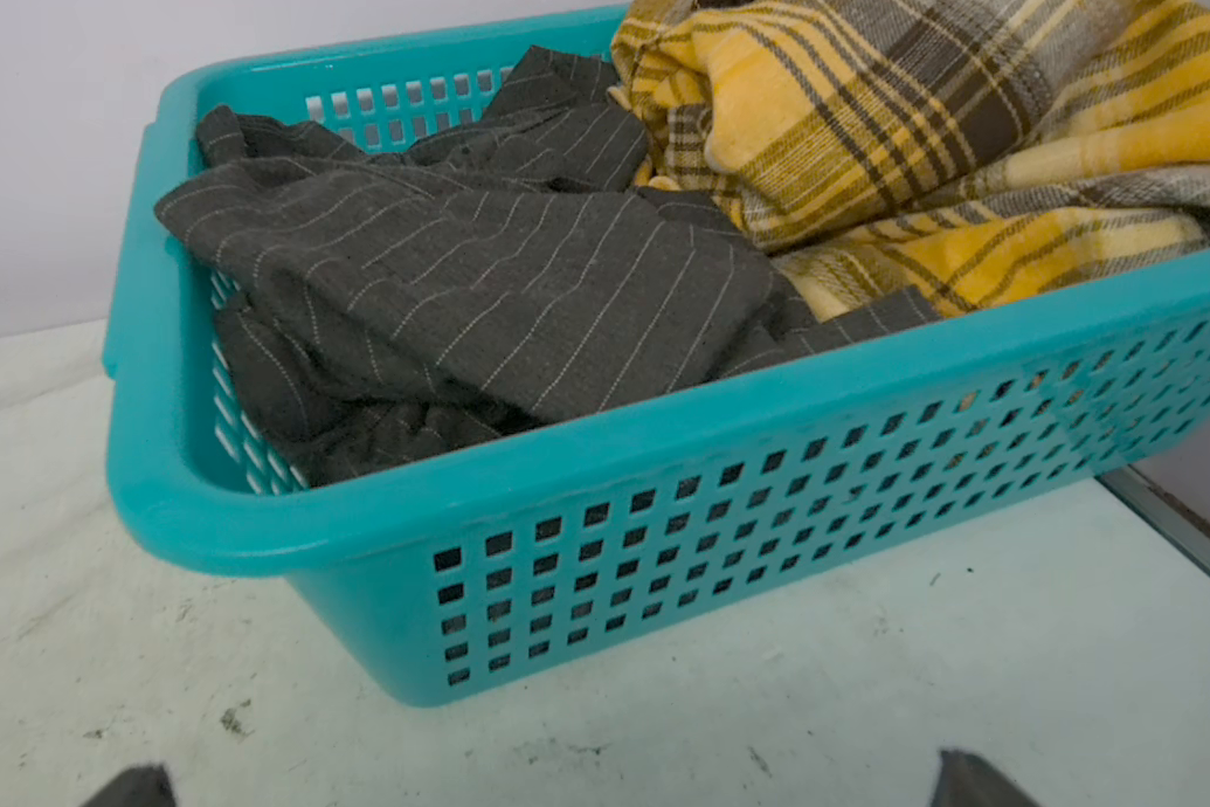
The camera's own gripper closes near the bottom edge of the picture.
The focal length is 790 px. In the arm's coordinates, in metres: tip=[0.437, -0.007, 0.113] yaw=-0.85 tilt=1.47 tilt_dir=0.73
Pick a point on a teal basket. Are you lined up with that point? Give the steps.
Teal basket: at (767, 522)
Where the gripper would land, going straight down: below the image
Gap right in the image ≈ 0.056 m
Gap up in the image ≈ 0.094 m
Image right, in the arm's axes = (cos(yaw), sin(yaw)) = (cos(-0.85), sin(-0.85)) = (0.660, -0.751)
Image up, in the arm's axes = (-sin(yaw), cos(yaw)) = (0.751, 0.660)
Move = gap right × image right + gap up × image up = 0.056 × (0.660, -0.751) + 0.094 × (0.751, 0.660) = (0.108, 0.020) m
New position = tip + move = (0.437, -0.007) + (0.108, 0.020) = (0.545, 0.013) m
Distance to move = √(0.108² + 0.020²) = 0.110 m
Lined up (within 0.02 m)? 0.110 ≥ 0.02, so no
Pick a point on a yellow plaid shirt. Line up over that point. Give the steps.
Yellow plaid shirt: at (975, 95)
Where the gripper would land, going straight down: below the image
Gap right in the image ≈ 0.140 m
Gap up in the image ≈ 0.195 m
Image right, in the arm's axes = (cos(yaw), sin(yaw)) = (cos(-0.85), sin(-0.85)) = (0.660, -0.751)
Image up, in the arm's axes = (-sin(yaw), cos(yaw)) = (0.751, 0.660)
Move = gap right × image right + gap up × image up = 0.140 × (0.660, -0.751) + 0.195 × (0.751, 0.660) = (0.239, 0.024) m
New position = tip + move = (0.437, -0.007) + (0.239, 0.024) = (0.676, 0.017) m
Distance to move = √(0.239² + 0.024²) = 0.240 m
Lined up already (within 0.02 m)? 0.240 ≥ 0.02, so no
